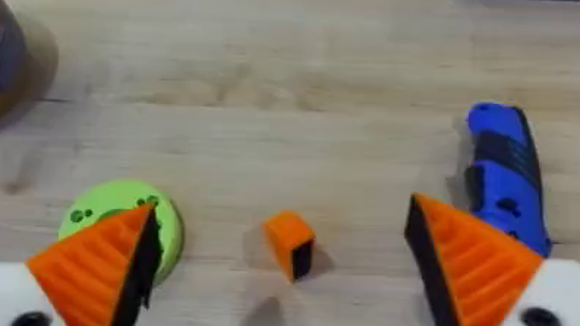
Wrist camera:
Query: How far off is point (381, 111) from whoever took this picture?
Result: 45.2 cm
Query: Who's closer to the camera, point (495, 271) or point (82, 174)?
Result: Point (495, 271)
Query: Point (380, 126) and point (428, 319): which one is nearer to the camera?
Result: Point (428, 319)
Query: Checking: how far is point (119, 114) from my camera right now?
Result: 45.6 cm
